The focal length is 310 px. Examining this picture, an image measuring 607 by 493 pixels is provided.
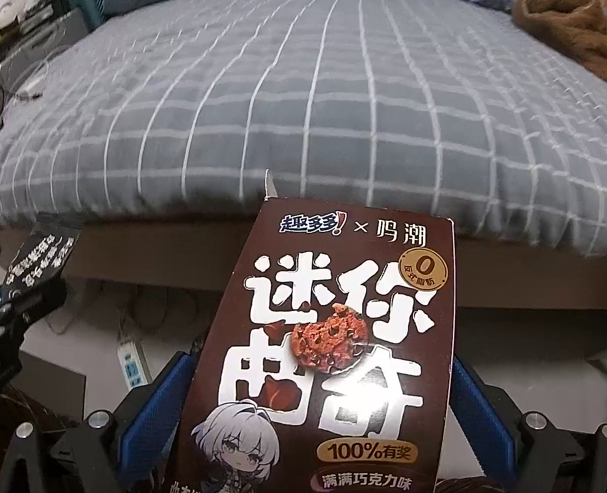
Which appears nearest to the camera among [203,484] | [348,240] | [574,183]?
[203,484]

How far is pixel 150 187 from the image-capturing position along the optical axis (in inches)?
9.41

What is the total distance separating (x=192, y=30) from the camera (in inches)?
15.81

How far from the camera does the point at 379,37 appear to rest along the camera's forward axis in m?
0.327

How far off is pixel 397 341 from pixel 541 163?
0.229 meters

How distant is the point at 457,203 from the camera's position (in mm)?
214

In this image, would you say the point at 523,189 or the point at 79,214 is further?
the point at 79,214

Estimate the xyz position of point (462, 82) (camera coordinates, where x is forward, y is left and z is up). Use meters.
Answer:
(0.248, -0.156, 0.170)

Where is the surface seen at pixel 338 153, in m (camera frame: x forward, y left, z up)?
(0.218, -0.025, 0.068)

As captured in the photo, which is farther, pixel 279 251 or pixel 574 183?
pixel 574 183

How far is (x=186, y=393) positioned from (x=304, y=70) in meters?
0.277

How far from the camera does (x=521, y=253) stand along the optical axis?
0.882ft

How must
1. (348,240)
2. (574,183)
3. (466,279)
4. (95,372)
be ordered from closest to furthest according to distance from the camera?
(348,240) < (574,183) < (466,279) < (95,372)

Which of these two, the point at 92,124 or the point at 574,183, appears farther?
the point at 92,124

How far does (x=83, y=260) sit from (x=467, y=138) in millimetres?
552

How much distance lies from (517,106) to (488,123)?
0.242 feet

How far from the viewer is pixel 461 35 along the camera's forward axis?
36.7 centimetres

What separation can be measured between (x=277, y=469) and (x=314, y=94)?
249 mm

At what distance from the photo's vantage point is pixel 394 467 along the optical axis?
7.3cm

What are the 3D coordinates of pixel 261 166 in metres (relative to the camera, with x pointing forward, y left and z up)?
(0.226, 0.032, 0.061)

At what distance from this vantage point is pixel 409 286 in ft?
0.368

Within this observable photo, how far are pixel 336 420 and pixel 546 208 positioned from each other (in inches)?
9.80

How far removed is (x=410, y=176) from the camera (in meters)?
0.213
